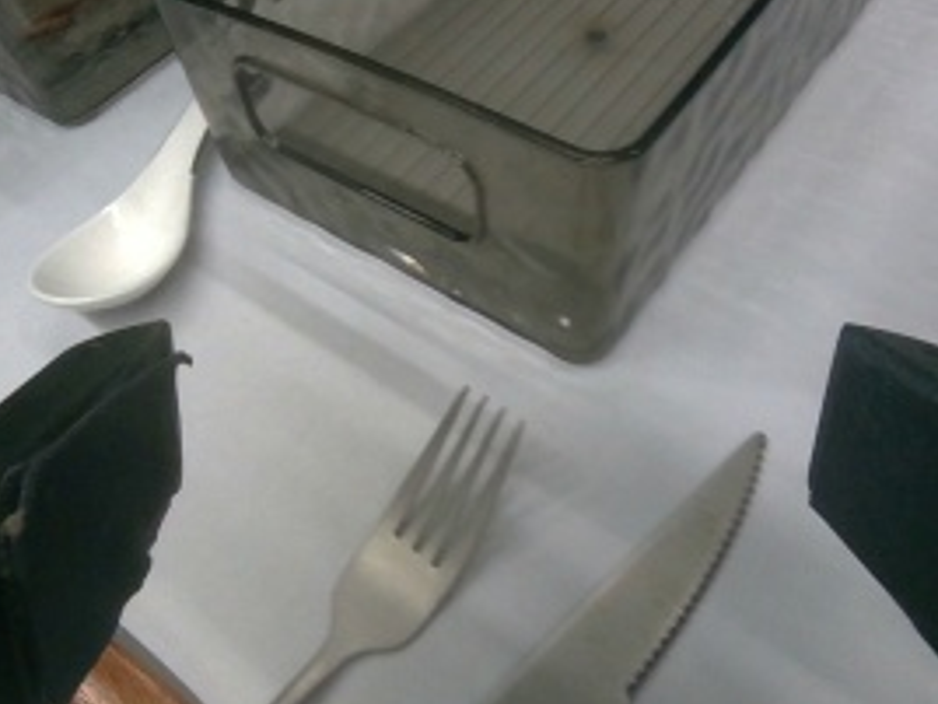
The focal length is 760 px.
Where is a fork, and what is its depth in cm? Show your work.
Position in the image: (414, 548)
Opposite edges: (350, 560), (433, 613)
Size in pixels = sqrt((433 - 350)^2 + (613 - 560)^2) = 98 px
Real size ≈ 2.3 cm
Depth = focal length * real size / size in pixels = 760 * 2.3 / 98 = 17.8 cm
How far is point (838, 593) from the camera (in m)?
0.165
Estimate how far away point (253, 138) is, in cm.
23.1
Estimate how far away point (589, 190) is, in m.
0.152
